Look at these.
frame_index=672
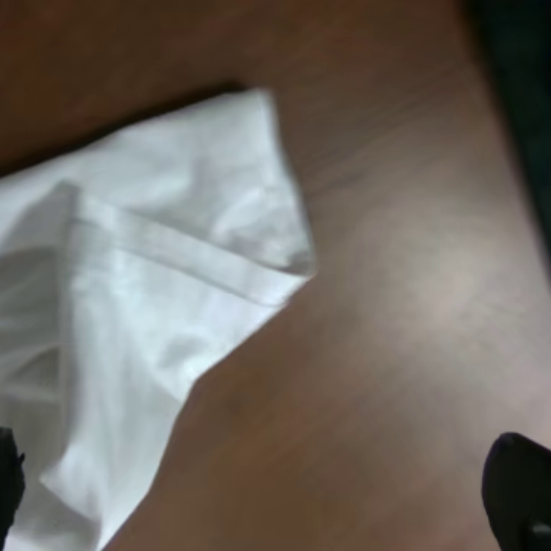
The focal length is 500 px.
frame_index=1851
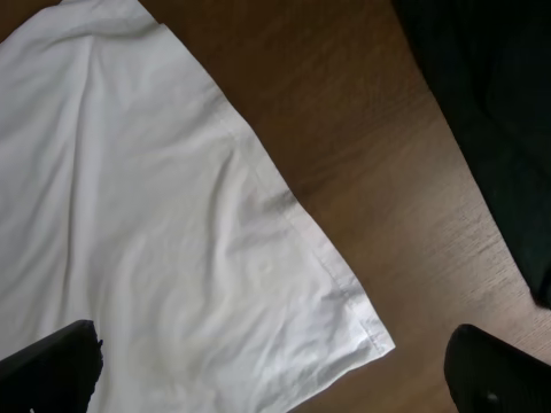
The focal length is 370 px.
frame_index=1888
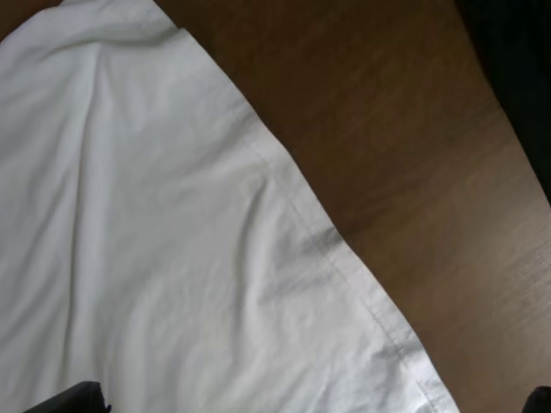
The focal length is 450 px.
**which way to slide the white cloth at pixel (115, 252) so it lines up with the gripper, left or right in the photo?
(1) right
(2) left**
1

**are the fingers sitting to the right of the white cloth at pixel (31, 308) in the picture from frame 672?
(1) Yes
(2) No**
1

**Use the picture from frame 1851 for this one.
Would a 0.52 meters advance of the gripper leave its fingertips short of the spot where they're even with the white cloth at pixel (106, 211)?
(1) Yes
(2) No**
2

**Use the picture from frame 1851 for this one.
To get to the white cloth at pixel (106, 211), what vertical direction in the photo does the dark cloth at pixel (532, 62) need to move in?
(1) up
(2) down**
2

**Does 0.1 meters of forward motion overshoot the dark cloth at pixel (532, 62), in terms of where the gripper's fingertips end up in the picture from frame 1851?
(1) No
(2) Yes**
1

